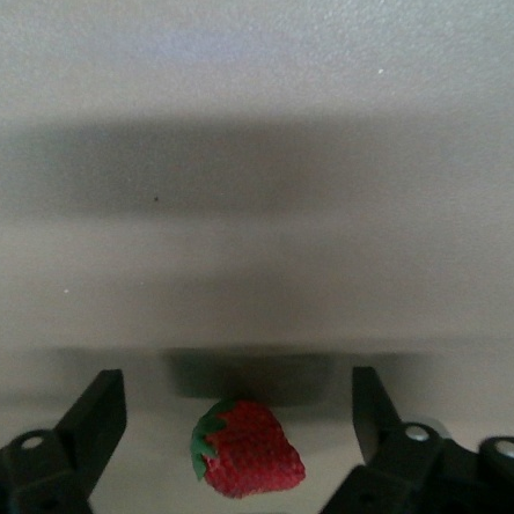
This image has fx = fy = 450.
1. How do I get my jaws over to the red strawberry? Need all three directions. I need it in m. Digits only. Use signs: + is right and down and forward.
+0.002, +0.008, -0.019
